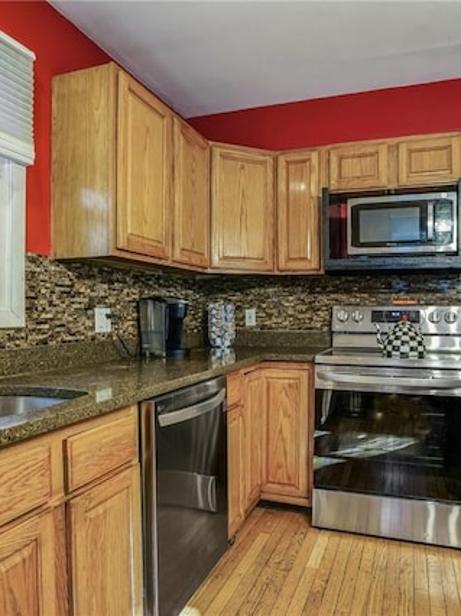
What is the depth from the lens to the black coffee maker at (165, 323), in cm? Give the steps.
Edges: (162, 296), (162, 357)
Physical size parallel to the image plane ≈ 33.2 cm
Size in the image = 357 - 296 = 61 px
Focal length ≈ 450 px
Distance = focal length * physical size / size in the image = 450 * 33.2 / 61 = 244.9 cm
